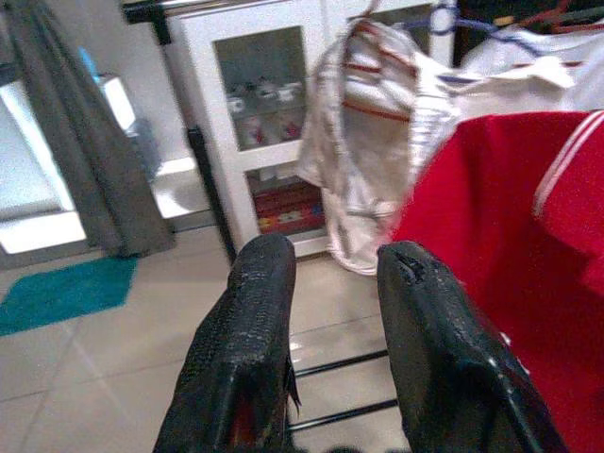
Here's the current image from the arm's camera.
- depth to point (484, 146): 0.332 m
- point (462, 156) z-depth: 0.351 m
- point (525, 119) z distance from camera: 0.299 m
- measured depth of point (199, 132): 0.584 m
